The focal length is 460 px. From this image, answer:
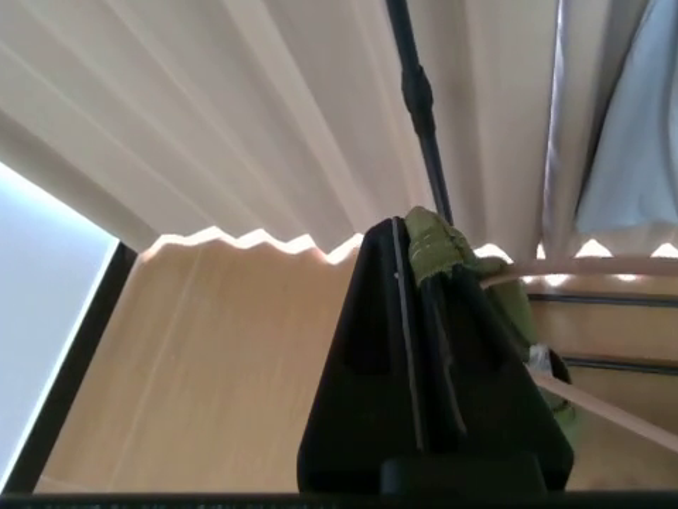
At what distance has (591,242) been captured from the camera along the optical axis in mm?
1092

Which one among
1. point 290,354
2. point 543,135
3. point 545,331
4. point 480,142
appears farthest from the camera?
point 290,354

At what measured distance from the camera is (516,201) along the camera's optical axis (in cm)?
102.9

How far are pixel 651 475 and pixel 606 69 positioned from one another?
83.6 cm

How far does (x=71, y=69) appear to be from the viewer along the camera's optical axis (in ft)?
3.22

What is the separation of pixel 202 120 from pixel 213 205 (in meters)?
0.44

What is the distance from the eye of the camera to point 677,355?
1023mm

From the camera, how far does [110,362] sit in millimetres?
1560

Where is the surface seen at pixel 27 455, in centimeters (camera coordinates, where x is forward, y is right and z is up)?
(137.0, -87.4, -56.7)

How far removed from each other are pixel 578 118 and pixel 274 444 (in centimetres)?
105.6

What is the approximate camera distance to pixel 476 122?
0.89 metres

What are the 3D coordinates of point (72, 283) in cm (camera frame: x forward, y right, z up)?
(152.4, -83.7, -9.1)

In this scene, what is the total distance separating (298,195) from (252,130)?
0.25 meters

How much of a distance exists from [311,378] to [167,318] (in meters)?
0.58

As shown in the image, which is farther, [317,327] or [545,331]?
[317,327]

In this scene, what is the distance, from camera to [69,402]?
1.50 m

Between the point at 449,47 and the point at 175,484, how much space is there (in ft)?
4.12

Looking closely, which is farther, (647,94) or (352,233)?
(352,233)

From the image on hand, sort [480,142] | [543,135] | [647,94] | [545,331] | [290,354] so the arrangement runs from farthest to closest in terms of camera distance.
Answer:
[290,354] → [545,331] → [480,142] → [543,135] → [647,94]

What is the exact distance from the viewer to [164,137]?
44.56 inches

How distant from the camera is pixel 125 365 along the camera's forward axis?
153.7 cm

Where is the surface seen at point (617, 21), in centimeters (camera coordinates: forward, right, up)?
(58.2, 36.4, 30.4)

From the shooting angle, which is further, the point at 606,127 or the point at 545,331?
the point at 545,331
